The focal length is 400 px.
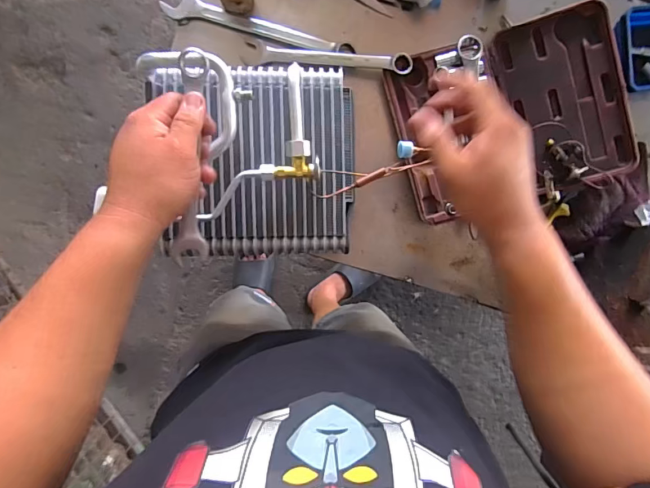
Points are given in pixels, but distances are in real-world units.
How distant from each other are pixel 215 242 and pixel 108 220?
174mm

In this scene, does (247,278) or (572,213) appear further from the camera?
(247,278)

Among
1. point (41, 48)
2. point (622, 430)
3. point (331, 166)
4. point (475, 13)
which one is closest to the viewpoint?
point (622, 430)

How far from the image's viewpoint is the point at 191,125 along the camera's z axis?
14.38 inches

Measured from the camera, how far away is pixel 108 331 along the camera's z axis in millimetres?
346

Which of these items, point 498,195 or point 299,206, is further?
point 299,206

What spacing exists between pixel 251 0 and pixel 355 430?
540 millimetres

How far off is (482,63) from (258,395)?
49.4 centimetres

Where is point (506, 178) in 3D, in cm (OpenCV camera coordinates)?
(14.8, -5.4, 31.1)

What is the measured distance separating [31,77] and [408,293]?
138.7 cm

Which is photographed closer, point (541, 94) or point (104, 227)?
point (104, 227)

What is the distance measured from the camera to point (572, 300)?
0.32 m

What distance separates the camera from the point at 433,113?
0.34 m

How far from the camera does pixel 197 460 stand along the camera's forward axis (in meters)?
0.27

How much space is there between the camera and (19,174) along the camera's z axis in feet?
4.51

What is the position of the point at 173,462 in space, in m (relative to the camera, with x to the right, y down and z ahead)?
(-0.092, 0.134, 0.268)

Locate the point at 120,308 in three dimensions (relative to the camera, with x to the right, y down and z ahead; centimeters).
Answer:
(-16.5, 5.2, 35.3)

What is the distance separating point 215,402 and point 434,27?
539mm

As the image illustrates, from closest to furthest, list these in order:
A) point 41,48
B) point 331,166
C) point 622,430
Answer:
point 622,430
point 331,166
point 41,48

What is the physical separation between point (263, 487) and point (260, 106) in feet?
1.28

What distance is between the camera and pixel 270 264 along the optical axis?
4.455 ft

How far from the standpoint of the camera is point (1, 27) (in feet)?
4.34

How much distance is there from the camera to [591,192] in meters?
0.56
